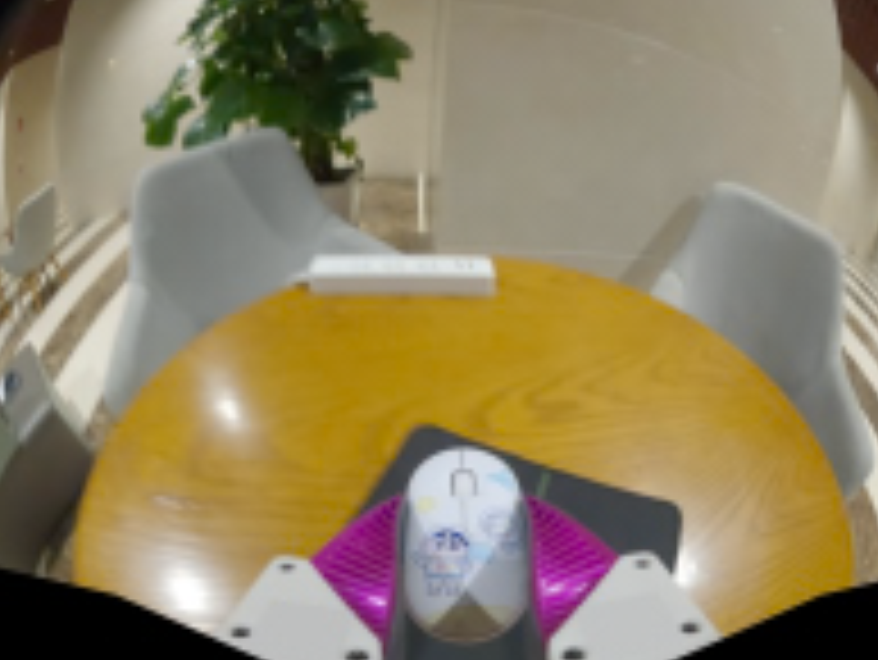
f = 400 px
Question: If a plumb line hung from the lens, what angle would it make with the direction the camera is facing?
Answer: 51°

